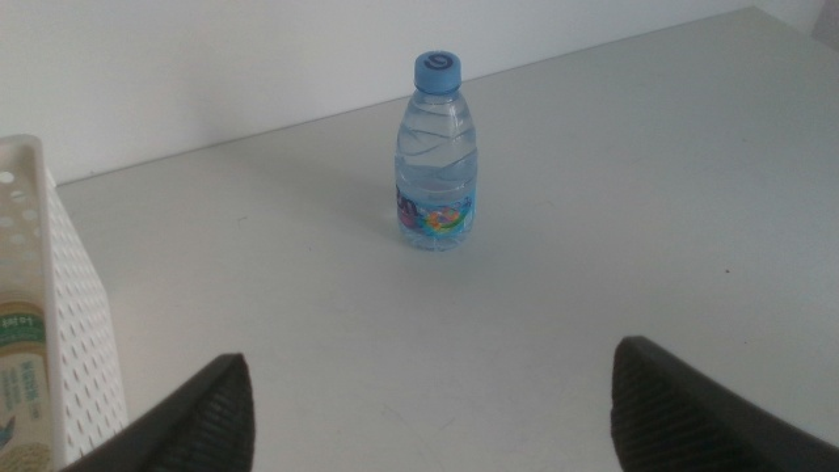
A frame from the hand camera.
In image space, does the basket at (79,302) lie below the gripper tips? No.
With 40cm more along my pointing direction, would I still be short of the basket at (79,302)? No.
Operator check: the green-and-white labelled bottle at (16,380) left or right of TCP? My answer: left.
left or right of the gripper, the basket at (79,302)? Left for the basket at (79,302).
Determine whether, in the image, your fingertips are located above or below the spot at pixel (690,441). In the image, the fingertips are above the spot at pixel (690,441).
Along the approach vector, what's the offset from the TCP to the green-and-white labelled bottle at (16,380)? 19.6cm more.
